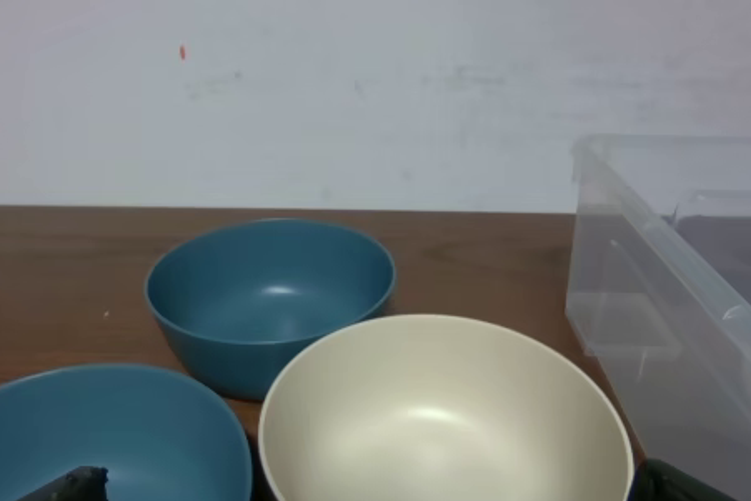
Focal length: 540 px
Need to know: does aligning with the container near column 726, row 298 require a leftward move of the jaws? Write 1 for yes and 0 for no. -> 0
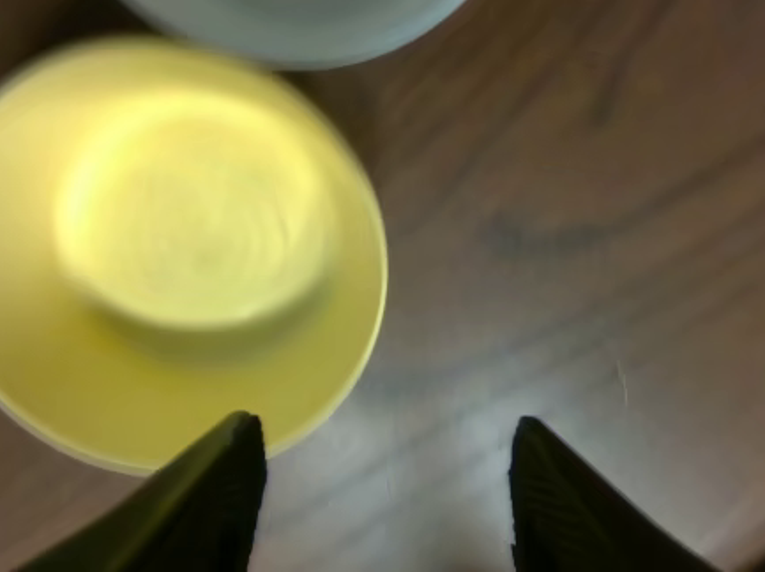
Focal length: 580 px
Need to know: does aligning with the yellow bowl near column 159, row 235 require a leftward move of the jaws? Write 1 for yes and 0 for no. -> 1
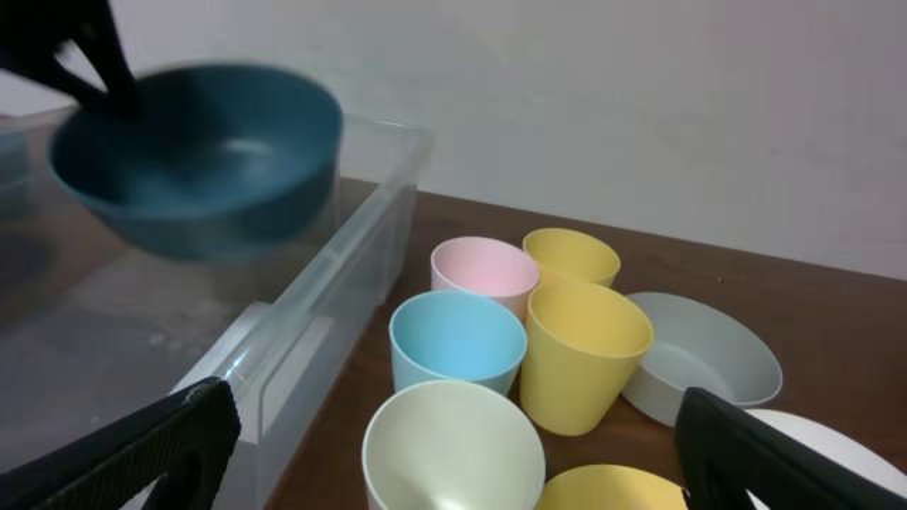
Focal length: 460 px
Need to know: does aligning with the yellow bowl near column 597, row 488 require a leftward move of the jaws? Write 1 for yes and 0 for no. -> 0
